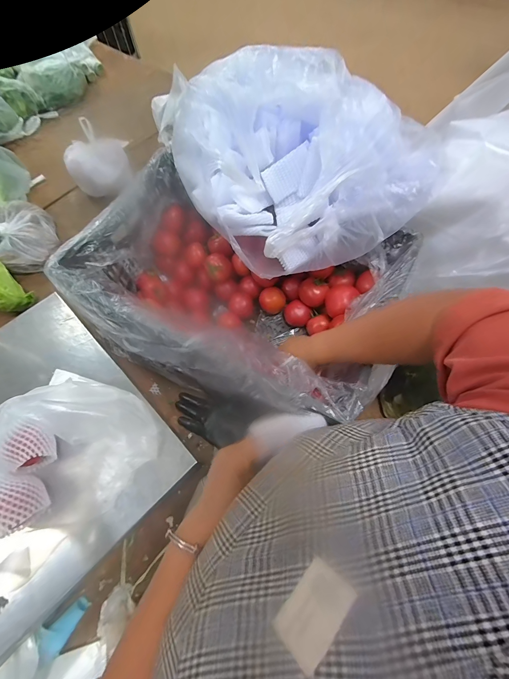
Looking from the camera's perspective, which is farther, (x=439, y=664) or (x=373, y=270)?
(x=373, y=270)

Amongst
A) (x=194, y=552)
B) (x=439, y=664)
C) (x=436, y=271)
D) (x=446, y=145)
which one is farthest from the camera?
(x=436, y=271)

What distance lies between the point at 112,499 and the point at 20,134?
4.778 ft

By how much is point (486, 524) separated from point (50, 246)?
1.044 metres

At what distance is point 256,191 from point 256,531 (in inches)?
22.55

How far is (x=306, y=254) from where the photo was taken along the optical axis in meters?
0.595

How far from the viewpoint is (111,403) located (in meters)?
0.455

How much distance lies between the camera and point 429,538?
0.577ft

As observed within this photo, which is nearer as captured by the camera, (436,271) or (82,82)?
(436,271)

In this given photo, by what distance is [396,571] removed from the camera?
0.174 meters

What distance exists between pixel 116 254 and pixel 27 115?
115.1 cm

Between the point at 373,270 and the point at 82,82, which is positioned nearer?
the point at 373,270

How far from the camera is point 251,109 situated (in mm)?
500

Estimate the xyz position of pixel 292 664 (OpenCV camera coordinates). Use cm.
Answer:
(2.1, 18.4, 16.4)

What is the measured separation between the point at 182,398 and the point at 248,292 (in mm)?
306

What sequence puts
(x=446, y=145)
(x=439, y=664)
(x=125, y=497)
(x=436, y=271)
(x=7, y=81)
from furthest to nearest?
(x=7, y=81) > (x=436, y=271) > (x=446, y=145) > (x=125, y=497) > (x=439, y=664)

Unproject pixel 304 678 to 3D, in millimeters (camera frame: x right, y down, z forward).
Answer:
(27, 184, 157)

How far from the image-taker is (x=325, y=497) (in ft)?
0.765

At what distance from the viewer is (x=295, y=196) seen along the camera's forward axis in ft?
1.962

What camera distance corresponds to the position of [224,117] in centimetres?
49.5

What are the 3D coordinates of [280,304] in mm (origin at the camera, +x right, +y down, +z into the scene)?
(65, -87, 721)

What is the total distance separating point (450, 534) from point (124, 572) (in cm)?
58.5

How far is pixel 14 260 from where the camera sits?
2.606 feet
